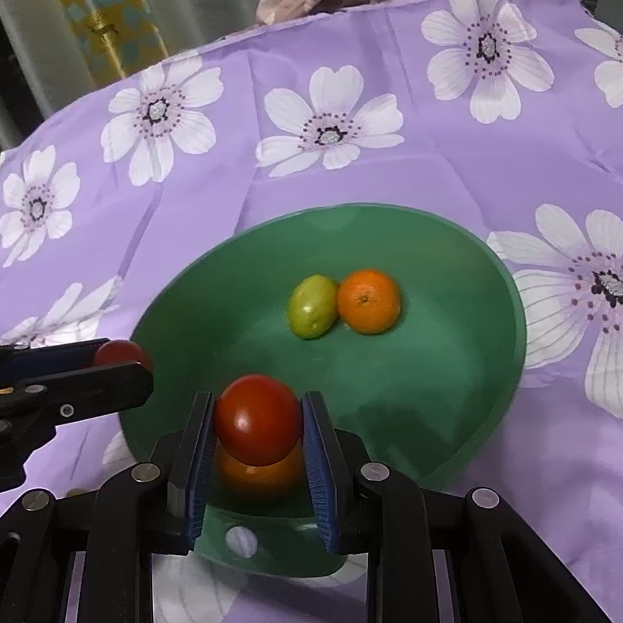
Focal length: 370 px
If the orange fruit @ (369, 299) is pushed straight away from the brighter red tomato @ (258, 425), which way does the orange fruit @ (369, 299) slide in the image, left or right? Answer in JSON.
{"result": "right"}
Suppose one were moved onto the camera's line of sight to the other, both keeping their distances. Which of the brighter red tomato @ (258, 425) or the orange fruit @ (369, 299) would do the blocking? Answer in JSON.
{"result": "the brighter red tomato"}
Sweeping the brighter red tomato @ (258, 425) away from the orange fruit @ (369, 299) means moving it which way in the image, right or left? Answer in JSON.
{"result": "left"}
